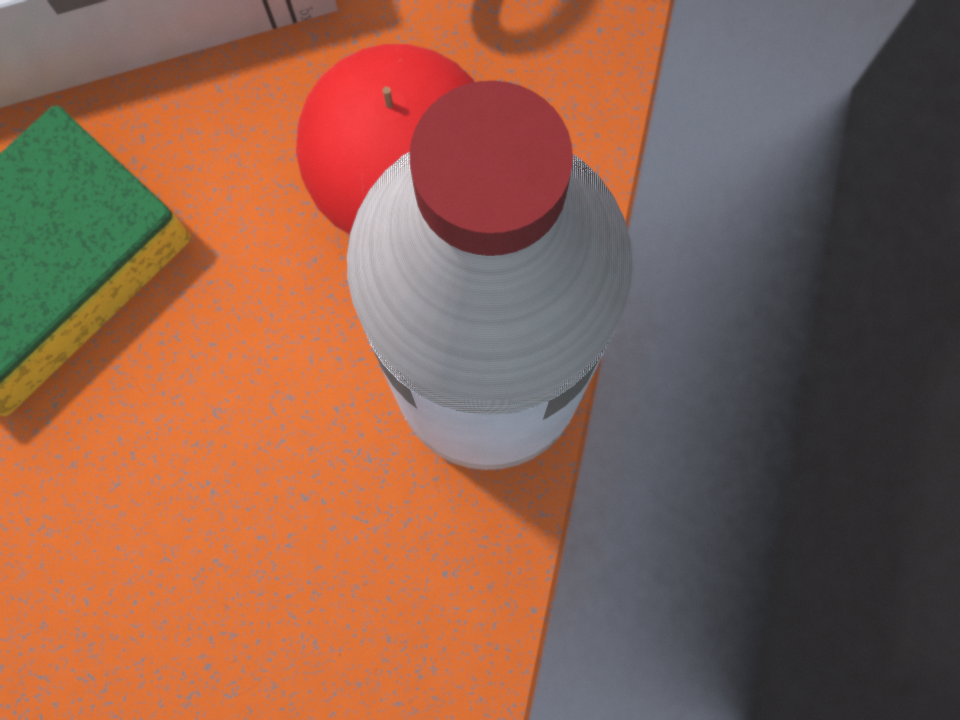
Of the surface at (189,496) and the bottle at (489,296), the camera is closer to the bottle at (489,296).
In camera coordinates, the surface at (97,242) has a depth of 36.4 cm.
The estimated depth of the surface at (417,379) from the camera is 24.0 cm.
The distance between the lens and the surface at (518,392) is 23.9 cm.
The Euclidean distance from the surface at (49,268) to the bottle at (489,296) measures 21.4 cm.
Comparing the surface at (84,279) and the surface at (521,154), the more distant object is the surface at (84,279).
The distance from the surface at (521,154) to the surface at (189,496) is 23.4 cm.
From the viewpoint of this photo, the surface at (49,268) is 36.2 cm away.
